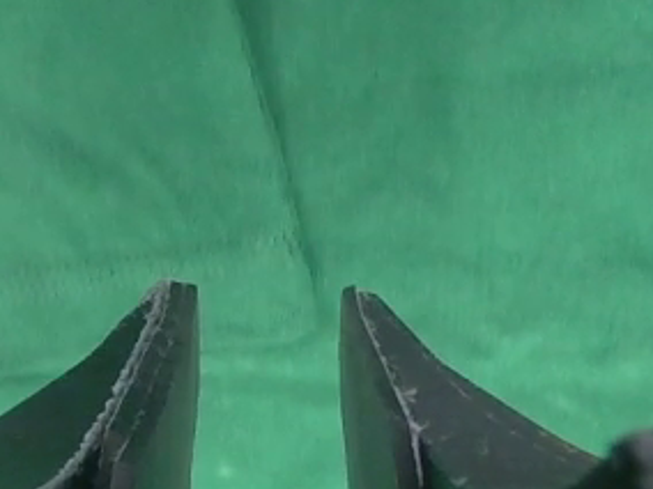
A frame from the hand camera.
Q: In three-dimensional space, how far apart are the point at (208, 356) and the point at (500, 412)? Give it in cm. Digits only.
A: 12.3
Q: which of the point at (208, 356) and the point at (500, 412) does the camera see from farther away
A: point at (208, 356)
Q: The point at (350, 10) closer than 35 cm to the lens?
A: yes
Q: Estimate how far from the lens the point at (642, 269) is. Give it in cm. Digits only.
A: 20.2
Q: For the point at (231, 379) and the point at (408, 51), how much farther from the camera is the first? Give it in cm. Digits only.
A: 2.9
Q: What's the length of the vector from the point at (642, 269) to the point at (231, 379)? Give it in cm. Digits only.
A: 9.6
Q: Estimate depth: the point at (60, 99). Give it in cm. Digits only.
A: 18.7
Q: Judging from the image, how far is the point at (60, 99) from the point at (408, 51)? Give it in cm. Digits only.
A: 7.3
